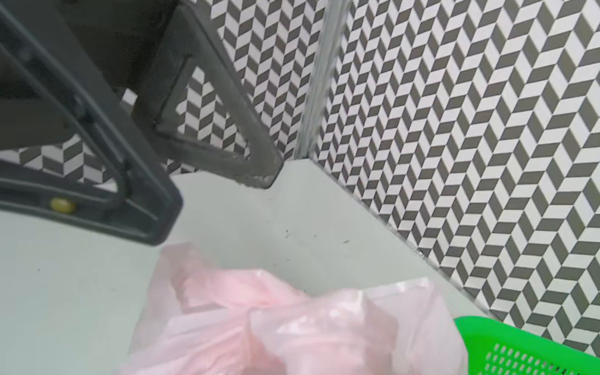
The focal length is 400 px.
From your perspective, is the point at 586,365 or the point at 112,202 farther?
the point at 586,365

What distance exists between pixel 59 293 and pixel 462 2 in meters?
0.61

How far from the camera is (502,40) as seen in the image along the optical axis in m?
0.52

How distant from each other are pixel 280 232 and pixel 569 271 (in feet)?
1.31

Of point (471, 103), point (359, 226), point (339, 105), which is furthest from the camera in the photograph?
point (339, 105)

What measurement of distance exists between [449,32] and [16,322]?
624mm

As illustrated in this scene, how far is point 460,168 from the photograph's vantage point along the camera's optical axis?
58.9cm

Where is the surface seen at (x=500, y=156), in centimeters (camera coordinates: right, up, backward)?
(28.7, 4.2, -53.8)

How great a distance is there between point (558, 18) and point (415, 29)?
0.698 feet

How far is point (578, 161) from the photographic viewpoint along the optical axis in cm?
46.1

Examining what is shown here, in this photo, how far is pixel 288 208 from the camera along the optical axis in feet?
2.24

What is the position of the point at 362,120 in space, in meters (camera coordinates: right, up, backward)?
(0.125, 0.119, -0.741)

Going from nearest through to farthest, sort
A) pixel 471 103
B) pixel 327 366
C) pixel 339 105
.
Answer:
pixel 327 366 < pixel 471 103 < pixel 339 105

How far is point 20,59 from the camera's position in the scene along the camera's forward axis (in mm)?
96

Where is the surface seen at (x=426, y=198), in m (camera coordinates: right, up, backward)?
(0.214, -0.017, -0.644)

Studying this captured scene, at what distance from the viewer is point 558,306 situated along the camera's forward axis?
1.642ft

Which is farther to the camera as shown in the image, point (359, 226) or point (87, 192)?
point (359, 226)

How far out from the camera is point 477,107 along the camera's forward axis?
558 millimetres

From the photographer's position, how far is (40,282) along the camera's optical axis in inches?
17.66

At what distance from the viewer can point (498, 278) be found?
56.2 centimetres

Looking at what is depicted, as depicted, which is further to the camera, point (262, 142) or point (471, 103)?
point (471, 103)

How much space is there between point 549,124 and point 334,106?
1.327 ft

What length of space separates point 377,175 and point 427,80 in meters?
0.19
